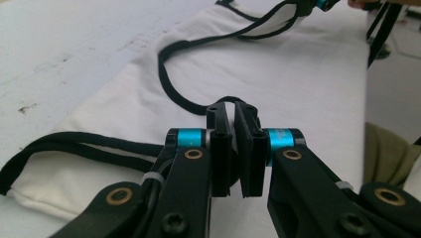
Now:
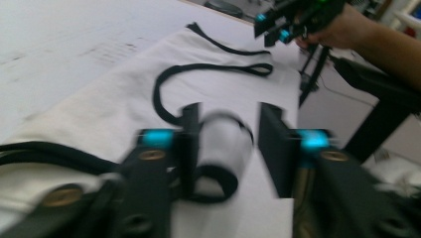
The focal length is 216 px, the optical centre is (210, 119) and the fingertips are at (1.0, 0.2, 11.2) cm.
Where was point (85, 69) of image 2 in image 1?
[124, 65]
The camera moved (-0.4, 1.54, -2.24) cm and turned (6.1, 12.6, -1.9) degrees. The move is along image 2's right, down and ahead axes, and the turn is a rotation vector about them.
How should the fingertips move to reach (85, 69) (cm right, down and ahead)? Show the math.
Same point in image 1: (124, 65)
Lens distortion: small
Without the rotation = (124, 65) rotated by (-6.1, -12.6, 1.9) degrees = (67, 80)
Disparity in x = 67 - 85 = -18 px
Pixels from centre = 67 - 210 = -143 px
Depth = (focal length * move right - pixels from centre * move ahead) / disparity = (216 * (-0.4) - (-143) * (-2.24)) / (-18) = (-86.4 - 320.32) / (-18) = -406.72 / (-18) = 22.6 cm
Right of the camera = (x - centre x) * depth / focal length = (85 - 210) * 22.6 / 216 = -13.1 cm
Down from the camera = (y - centre y) * depth / focal length = (69 - 119) * 22.6 / 216 = -5.2 cm
Offset = (right, down, depth) - fingertips = (-13.1, -5.2, 22.6) - (1.0, 0.2, 11.2) = (-14.1, -5.4, 11.4) cm
Is that point where the fingertips would close? no
